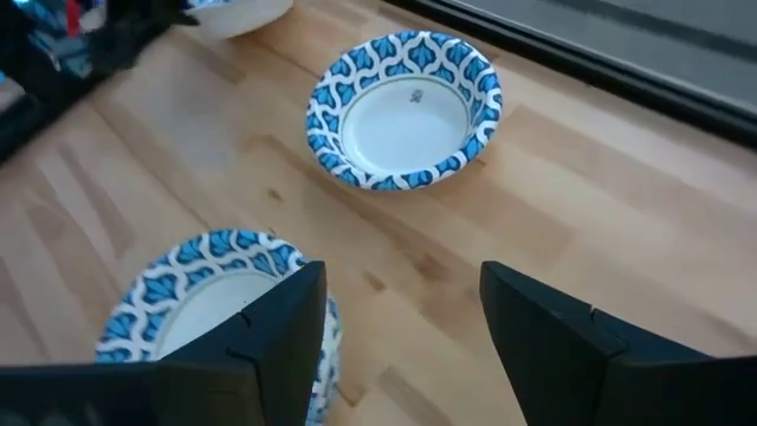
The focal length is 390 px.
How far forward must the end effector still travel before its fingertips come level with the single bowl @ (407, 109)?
It's 32.0 cm.
